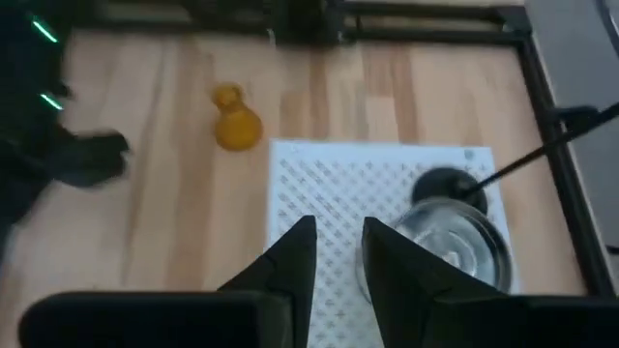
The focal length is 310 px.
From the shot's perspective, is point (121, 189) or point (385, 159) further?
point (121, 189)

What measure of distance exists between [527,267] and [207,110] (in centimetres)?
48.1

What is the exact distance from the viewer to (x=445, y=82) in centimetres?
49.3

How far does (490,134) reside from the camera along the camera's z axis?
46.7cm

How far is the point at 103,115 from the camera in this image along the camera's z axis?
0.438 meters

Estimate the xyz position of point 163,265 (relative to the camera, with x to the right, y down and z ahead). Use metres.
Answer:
(-0.176, 0.108, 0.379)

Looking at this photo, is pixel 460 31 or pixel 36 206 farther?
pixel 460 31

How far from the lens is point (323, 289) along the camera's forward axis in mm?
253

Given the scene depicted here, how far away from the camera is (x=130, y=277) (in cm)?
37.2

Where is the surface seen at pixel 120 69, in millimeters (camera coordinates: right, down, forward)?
(-280, -159, 464)

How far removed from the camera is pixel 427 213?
260 mm

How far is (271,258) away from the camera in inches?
2.89

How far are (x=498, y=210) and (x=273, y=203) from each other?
0.666ft

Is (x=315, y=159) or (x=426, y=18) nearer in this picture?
(x=315, y=159)

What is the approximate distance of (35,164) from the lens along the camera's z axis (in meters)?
0.253

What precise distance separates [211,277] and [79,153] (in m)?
0.199

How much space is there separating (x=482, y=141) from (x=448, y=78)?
0.374 feet

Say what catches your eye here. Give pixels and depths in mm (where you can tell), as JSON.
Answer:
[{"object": "shiny silver cup", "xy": [456, 243]}, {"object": "black holder", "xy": [445, 184], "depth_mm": 277}]
